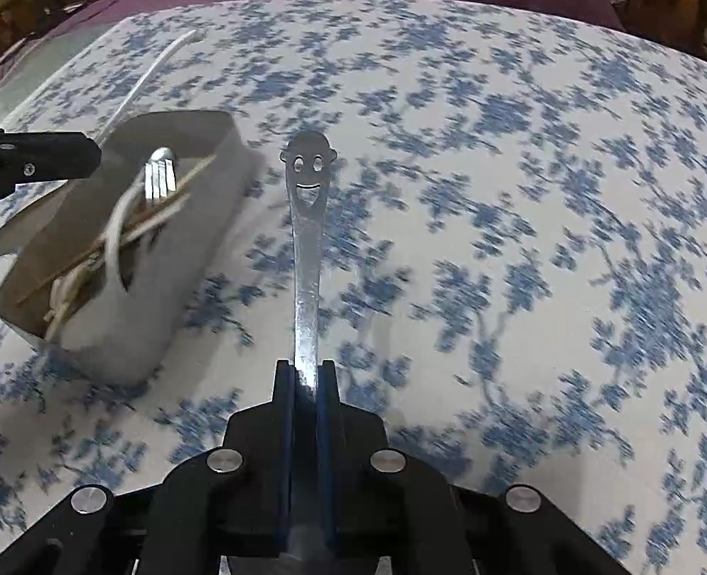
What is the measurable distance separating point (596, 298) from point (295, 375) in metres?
0.211

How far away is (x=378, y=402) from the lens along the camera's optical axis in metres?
0.227

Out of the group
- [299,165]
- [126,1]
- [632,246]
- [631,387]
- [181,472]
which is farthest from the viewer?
[126,1]

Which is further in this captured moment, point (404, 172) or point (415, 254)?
point (404, 172)

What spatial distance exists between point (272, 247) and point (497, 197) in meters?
0.164

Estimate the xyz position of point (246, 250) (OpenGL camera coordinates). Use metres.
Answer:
(-0.073, 0.025, -0.292)

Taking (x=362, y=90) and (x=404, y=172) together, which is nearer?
(x=404, y=172)

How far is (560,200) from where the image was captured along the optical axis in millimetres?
292

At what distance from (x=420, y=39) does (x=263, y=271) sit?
348mm

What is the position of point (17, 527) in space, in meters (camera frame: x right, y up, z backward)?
(-0.210, -0.161, -0.186)

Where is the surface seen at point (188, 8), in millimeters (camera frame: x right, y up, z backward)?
(-281, 495, -617)

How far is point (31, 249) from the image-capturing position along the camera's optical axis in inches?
9.86

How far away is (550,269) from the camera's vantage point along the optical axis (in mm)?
261

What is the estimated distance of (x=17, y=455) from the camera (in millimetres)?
214

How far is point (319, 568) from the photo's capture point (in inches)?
3.85

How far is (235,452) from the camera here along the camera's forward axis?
7.9 cm

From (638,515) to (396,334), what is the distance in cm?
17.8

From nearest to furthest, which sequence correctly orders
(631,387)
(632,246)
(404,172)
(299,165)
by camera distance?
1. (299,165)
2. (631,387)
3. (632,246)
4. (404,172)

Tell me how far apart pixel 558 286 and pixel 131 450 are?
0.912ft

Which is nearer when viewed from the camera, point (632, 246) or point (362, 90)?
point (632, 246)

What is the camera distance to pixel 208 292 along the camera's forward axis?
276 mm

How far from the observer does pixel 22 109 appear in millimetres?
509

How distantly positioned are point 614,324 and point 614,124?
0.716ft
